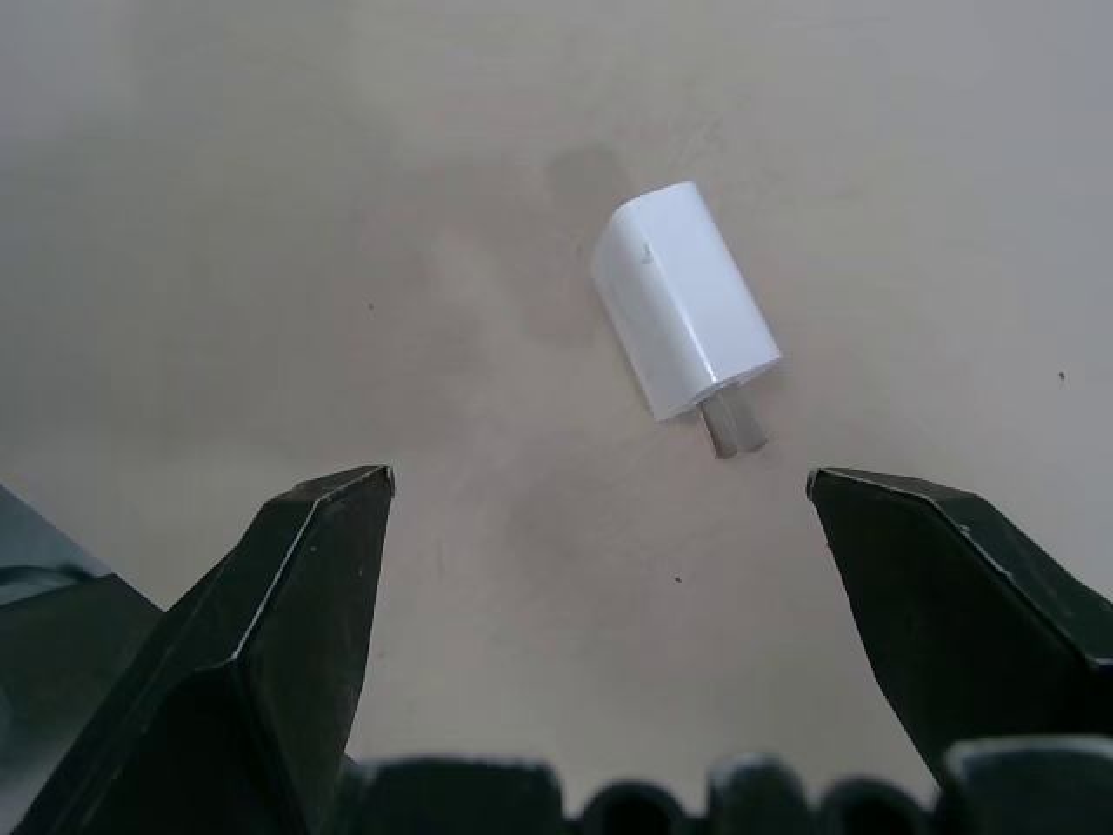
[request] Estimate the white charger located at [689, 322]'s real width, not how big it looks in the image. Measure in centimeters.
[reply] ~3.5 cm
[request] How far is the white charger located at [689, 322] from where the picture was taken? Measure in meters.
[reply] ~0.150 m
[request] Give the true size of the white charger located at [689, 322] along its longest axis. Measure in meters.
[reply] ~0.063 m
